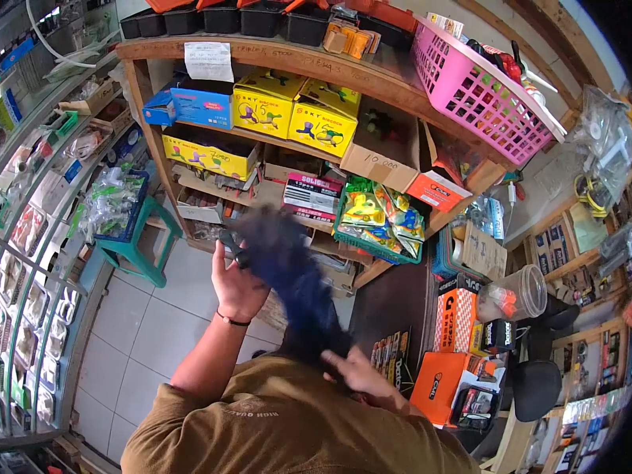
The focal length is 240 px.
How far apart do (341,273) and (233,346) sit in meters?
0.98

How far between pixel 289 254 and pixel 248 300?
9.6 centimetres

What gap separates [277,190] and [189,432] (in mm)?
755

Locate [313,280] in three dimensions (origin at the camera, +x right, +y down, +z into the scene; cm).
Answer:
(-0.3, 6.1, 33.9)

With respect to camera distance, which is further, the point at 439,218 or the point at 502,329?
the point at 439,218

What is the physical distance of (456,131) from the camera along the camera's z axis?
40.7 cm

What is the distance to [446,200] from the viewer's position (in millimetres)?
594

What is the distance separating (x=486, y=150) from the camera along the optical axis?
1.368ft

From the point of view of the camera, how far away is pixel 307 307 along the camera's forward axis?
0.32 metres

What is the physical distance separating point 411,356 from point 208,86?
0.97 metres

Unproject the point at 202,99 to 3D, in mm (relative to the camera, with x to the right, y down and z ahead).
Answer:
(-272, -346, 486)

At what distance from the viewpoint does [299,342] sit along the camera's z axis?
0.33 m

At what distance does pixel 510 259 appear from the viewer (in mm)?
1199

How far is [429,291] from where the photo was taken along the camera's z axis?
71.6 centimetres

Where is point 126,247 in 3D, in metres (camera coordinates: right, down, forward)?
(-0.840, 0.044, 0.838)

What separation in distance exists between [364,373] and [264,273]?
21.1cm

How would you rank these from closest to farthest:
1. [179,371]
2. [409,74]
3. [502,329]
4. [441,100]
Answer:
1. [179,371]
2. [441,100]
3. [409,74]
4. [502,329]

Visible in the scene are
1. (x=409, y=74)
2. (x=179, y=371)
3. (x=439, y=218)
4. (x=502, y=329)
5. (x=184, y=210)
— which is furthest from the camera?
(x=184, y=210)

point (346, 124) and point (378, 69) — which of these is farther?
point (346, 124)

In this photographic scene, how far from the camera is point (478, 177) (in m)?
0.51

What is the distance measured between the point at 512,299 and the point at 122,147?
192.8 centimetres

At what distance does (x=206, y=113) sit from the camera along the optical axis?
535mm

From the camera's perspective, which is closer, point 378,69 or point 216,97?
point 378,69
